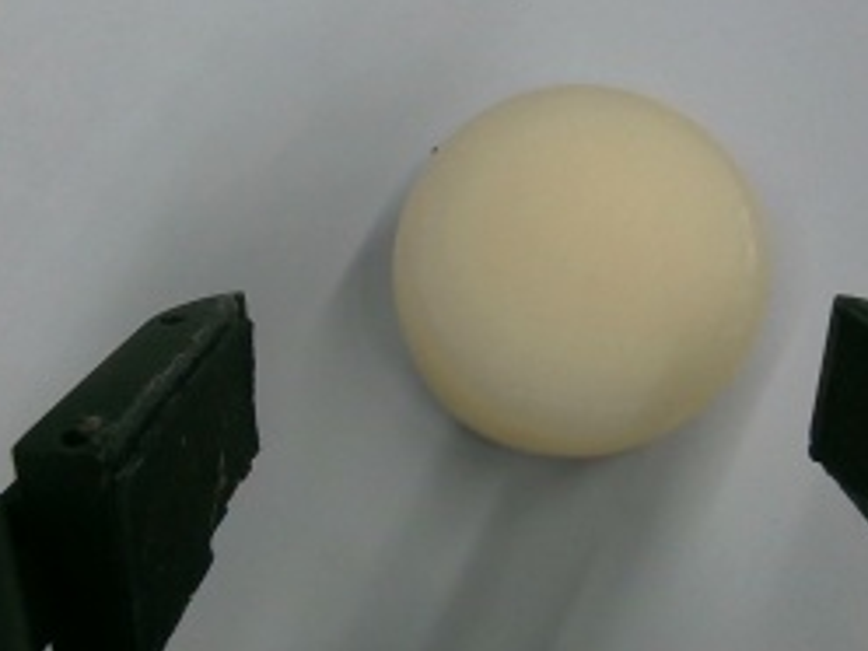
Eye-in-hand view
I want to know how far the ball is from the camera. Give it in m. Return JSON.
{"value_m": 0.132}
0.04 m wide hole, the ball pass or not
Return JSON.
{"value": false}
